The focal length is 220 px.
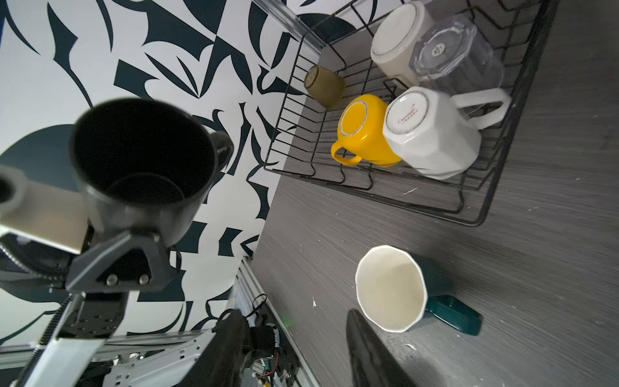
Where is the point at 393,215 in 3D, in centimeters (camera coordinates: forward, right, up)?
(36.8, 16.2, -3.2)

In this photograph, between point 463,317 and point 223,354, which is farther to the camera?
point 463,317

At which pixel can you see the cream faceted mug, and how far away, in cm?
(432,134), 21.6 cm

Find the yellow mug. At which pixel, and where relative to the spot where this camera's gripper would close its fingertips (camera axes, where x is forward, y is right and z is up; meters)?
[365,134], offset (0.197, 0.091, 0.127)

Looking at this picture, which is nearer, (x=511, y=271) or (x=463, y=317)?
(x=463, y=317)

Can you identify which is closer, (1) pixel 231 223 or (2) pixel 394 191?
(2) pixel 394 191

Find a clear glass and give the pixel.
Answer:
(452,60)

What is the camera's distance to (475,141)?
0.245 meters

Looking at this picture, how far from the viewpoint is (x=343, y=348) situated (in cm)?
38.5

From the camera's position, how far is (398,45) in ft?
0.969

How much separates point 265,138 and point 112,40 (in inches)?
15.75

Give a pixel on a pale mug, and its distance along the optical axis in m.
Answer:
[398,46], 0.295 m

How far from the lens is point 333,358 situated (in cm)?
39.7

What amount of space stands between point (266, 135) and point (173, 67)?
0.933 feet

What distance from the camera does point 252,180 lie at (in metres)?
0.702

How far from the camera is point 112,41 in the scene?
1.543 ft

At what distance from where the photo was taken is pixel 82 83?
1.521ft

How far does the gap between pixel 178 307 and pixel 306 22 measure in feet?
2.982

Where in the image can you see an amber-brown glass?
(325, 85)

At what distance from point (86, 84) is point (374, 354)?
680 mm

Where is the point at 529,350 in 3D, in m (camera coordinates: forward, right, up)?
(0.221, 0.237, -0.147)

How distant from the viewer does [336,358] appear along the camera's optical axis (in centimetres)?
39.3
